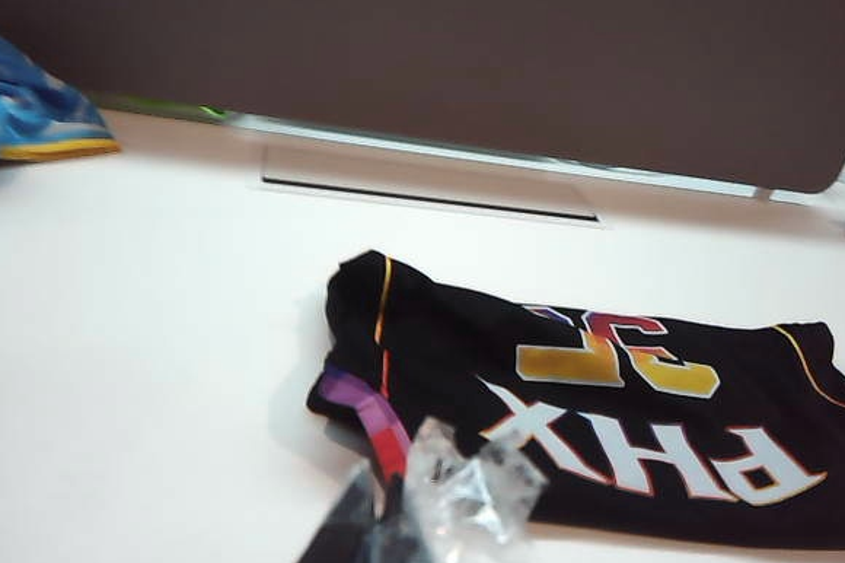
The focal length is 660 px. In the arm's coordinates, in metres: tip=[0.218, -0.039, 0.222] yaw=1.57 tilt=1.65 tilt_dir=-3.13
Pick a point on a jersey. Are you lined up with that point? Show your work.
Jersey: pixel (666, 428)
Where the gripper would land if it went straight down: below the image
Offset right in the image ≈ 0.201 m
Offset up in the image ≈ 0.284 m
Image right, in the arm's axes = (cos(yaw), sin(yaw)) = (cos(1.57), sin(1.57)) = (0.001, 1.000)
Image up, in the arm's axes = (-sin(yaw), cos(yaw)) = (-1.000, 0.001)
Move = offset right · image right + offset up · image up = 0.201 · (0.001, 1.000) + 0.284 · (-1.000, 0.001) = (-0.284, 0.201) m
New position = tip + move = (0.218, -0.039) + (-0.284, 0.201) = (-0.066, 0.162) m
Length of the move = √((-0.284)² + 0.201²) = 0.348 m
Lined up (within 0.02 m)? 0.348 ≥ 0.02, so no
